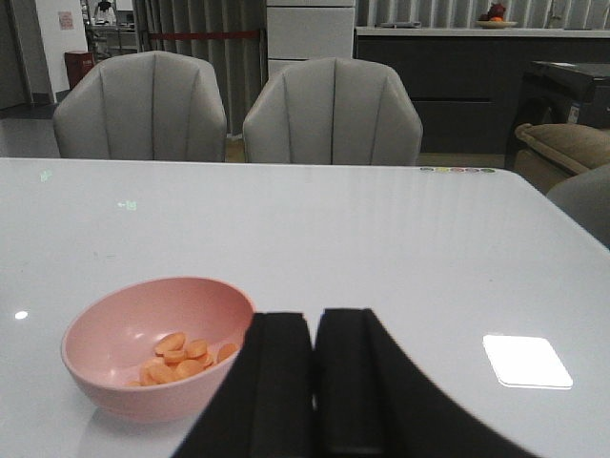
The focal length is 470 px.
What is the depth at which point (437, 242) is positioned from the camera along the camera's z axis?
60.2 cm

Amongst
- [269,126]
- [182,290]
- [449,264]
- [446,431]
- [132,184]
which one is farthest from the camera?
[269,126]

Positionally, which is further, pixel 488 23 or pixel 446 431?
pixel 488 23

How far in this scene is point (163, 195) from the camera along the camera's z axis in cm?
75.9

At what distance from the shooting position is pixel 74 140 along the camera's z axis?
1.219 metres

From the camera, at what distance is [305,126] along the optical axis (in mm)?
1255

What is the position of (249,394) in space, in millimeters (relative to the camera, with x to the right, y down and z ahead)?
(-10, 31, 82)

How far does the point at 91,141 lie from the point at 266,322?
129.1 cm

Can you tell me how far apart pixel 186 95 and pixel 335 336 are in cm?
125.7

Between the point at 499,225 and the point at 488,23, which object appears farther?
the point at 488,23

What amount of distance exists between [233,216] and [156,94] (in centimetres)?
76.5

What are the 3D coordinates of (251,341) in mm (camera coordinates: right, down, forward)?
(-12, 26, 100)

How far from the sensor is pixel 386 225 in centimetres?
65.1

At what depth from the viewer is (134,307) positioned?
39.3 cm

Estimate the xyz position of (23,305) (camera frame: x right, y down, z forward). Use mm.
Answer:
(-285, 86, 471)

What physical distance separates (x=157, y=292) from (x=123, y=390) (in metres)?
0.123

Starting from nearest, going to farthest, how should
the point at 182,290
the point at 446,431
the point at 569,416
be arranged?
the point at 446,431, the point at 569,416, the point at 182,290

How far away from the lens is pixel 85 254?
574 millimetres

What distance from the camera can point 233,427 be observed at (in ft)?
0.240

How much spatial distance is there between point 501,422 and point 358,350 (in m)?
0.294

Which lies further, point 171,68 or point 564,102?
point 564,102

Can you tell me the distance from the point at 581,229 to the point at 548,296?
20.6 cm

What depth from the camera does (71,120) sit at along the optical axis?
120.9 cm
